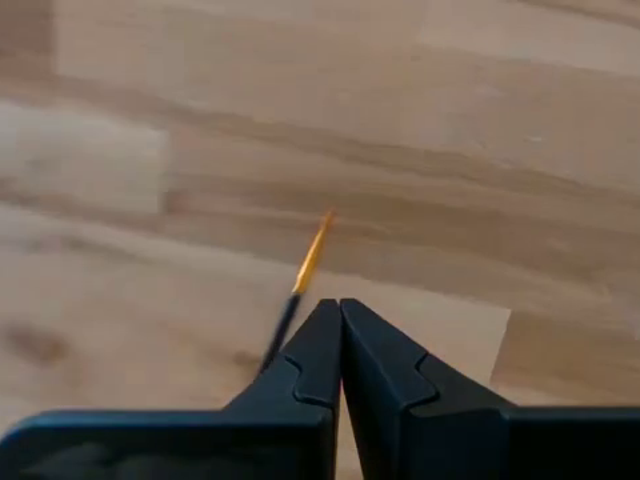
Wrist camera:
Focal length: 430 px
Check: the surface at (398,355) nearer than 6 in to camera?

Yes.

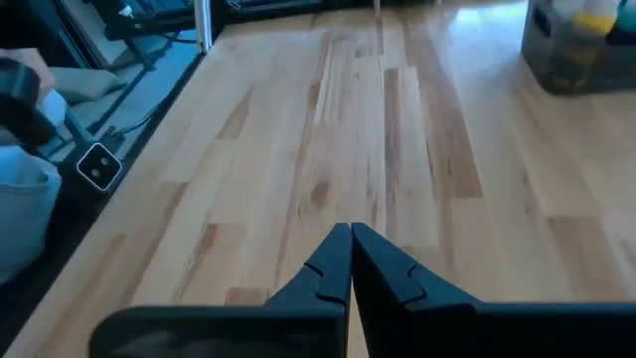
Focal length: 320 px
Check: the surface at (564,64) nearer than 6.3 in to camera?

No.

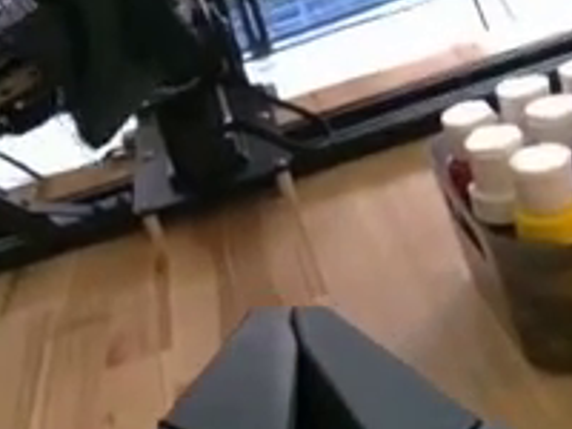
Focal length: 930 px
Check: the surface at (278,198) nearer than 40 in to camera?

Yes.

